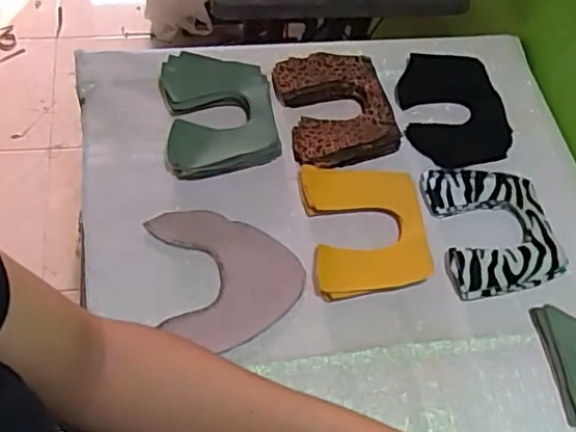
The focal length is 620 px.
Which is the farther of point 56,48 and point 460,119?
point 56,48

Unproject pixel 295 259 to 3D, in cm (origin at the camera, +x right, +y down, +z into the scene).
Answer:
(0.7, 4.6, 68.0)

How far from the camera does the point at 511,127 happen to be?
809mm

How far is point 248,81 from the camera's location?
0.77m

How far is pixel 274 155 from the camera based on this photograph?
2.435 feet

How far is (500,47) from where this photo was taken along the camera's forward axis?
2.904ft

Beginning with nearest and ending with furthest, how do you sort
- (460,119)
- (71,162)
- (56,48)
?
(460,119)
(71,162)
(56,48)

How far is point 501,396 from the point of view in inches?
25.49

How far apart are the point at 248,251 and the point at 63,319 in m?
0.35

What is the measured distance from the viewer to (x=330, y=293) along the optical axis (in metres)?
0.66

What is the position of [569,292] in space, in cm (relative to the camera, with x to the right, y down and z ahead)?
(30.6, 8.3, 71.6)

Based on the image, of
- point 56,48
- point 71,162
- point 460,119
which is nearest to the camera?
point 460,119

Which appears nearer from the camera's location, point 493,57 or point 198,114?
point 198,114

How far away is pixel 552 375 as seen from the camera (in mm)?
664

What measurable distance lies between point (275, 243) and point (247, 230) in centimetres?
3.5

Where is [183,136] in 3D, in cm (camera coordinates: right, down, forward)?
(-12.2, -9.2, 70.8)

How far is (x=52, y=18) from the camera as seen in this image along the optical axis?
1863mm

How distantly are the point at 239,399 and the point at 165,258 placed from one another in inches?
13.23

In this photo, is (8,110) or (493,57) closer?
(493,57)

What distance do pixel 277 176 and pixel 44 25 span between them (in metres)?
1.44

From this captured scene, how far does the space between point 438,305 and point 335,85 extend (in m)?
0.30

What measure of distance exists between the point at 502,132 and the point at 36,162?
4.010 feet

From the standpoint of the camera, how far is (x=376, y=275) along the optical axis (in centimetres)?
66.7
